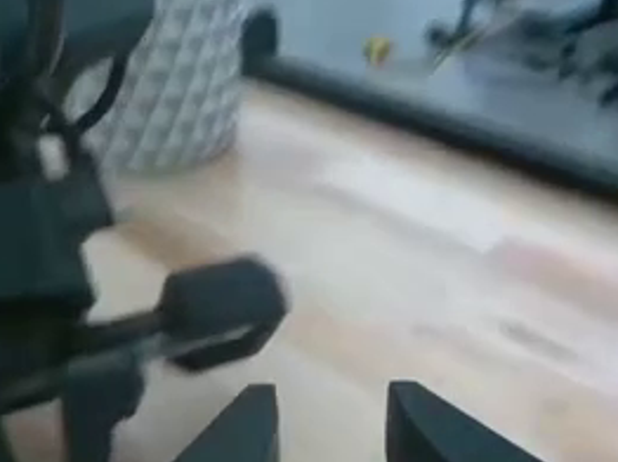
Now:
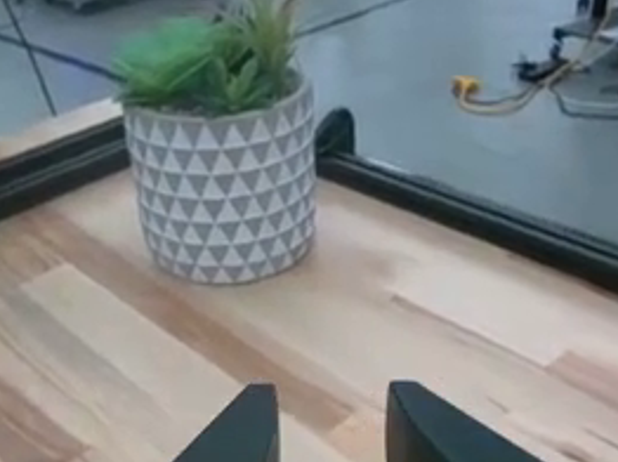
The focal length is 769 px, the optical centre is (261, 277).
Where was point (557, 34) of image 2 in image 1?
[468, 0]
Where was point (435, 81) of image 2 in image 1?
[350, 41]
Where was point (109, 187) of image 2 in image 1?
hidden
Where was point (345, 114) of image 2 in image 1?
[269, 18]
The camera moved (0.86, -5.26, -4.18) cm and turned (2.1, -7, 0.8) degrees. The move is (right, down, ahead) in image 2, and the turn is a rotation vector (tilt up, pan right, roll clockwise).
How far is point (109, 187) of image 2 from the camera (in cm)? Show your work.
Same point in image 1: hidden, so can't triangulate
Depth by eye ≈ 70.1 cm
